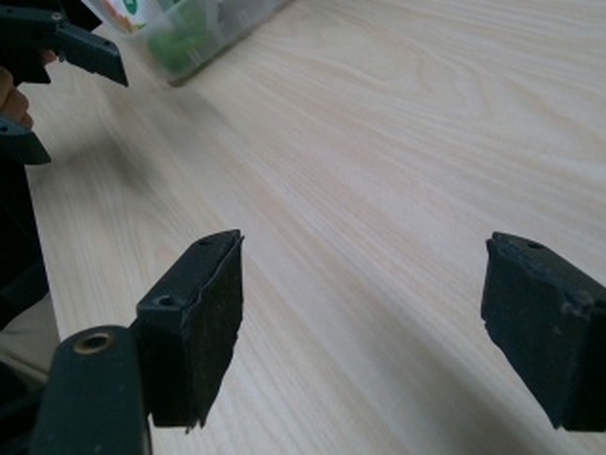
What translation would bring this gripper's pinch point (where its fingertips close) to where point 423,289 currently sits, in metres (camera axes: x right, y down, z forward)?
(0.032, 0.015, 0.044)

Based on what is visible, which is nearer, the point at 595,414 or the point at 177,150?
the point at 595,414

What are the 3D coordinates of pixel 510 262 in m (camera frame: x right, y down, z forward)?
(0.045, 0.008, 0.086)

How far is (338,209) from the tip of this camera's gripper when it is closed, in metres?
0.087

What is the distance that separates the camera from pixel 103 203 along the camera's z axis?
288 mm

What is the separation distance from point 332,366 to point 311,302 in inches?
1.17

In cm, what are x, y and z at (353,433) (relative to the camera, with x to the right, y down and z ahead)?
(1.7, 7.0, 13.8)

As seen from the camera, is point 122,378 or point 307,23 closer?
point 122,378

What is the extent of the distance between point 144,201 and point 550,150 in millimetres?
229

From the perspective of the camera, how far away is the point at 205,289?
0.251 ft

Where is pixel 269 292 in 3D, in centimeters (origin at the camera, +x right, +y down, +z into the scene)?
(-1.5, 2.9, 18.6)

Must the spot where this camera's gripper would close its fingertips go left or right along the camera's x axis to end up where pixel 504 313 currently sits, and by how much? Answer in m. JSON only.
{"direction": "right", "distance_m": 0.031}

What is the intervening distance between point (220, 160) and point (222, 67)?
0.373 feet

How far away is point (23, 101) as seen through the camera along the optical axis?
0.908ft

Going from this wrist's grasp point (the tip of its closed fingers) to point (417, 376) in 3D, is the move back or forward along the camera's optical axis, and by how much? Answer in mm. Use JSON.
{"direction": "forward", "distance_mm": 27}

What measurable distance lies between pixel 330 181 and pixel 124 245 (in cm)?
13.2

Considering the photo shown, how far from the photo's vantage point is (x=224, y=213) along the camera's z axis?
23.0 cm

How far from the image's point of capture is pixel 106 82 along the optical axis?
1.358 feet

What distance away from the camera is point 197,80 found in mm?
336

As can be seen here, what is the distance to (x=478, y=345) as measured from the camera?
0.446 feet

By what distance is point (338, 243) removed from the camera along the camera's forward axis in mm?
185

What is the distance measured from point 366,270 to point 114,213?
184 mm

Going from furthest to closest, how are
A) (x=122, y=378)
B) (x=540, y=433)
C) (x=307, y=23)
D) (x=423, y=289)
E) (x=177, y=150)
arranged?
1. (x=307, y=23)
2. (x=177, y=150)
3. (x=423, y=289)
4. (x=540, y=433)
5. (x=122, y=378)

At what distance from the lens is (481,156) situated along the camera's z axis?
0.179 meters

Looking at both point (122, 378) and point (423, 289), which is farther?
point (423, 289)

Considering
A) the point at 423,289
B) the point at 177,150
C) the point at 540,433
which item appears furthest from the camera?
the point at 177,150

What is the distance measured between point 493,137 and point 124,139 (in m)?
0.272
